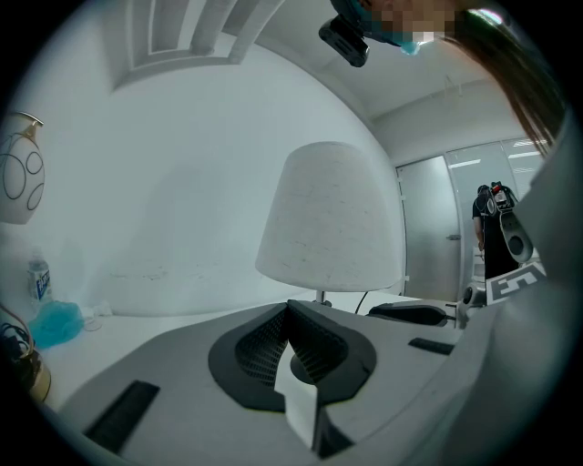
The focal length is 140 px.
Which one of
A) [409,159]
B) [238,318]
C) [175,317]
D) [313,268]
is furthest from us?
[409,159]

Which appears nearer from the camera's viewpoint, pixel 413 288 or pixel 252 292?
pixel 252 292

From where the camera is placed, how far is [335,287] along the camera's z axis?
11.6 centimetres

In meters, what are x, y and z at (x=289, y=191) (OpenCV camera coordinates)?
(-0.003, -0.046, 0.147)

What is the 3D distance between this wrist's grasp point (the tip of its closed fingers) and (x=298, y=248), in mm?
43

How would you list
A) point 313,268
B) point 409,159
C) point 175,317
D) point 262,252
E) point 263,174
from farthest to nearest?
1. point 409,159
2. point 263,174
3. point 175,317
4. point 262,252
5. point 313,268

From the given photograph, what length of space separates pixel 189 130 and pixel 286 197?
1.626 feet

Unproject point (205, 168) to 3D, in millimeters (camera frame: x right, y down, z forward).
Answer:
(-277, -207, 376)

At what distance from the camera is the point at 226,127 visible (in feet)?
1.34

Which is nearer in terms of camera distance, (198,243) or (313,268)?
(313,268)

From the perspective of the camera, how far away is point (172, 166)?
316mm

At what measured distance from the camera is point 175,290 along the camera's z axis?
314 millimetres

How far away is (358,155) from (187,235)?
44.7 centimetres

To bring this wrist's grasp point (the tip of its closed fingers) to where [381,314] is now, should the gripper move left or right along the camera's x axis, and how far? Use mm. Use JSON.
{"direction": "right", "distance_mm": 106}

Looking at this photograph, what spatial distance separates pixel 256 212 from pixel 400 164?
92.76 inches

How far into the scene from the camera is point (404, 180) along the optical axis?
5.602ft

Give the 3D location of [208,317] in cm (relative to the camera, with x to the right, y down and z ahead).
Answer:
(-26.6, 26.8, 35.8)

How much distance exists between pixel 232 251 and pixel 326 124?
961 mm

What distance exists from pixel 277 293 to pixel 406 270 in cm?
231.7

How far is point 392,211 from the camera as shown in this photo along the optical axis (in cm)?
144.7

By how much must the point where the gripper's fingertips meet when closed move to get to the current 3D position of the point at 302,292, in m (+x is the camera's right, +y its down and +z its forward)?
(0.041, 0.216, 0.483)

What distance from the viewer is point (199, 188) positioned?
1.202 feet

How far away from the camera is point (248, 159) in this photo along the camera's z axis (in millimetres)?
462

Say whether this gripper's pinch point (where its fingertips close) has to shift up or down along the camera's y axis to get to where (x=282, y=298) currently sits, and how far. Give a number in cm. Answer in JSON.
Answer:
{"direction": "down", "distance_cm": 21.3}

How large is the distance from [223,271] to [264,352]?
1.296 feet

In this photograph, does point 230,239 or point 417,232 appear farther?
point 417,232

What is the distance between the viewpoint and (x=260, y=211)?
487 mm
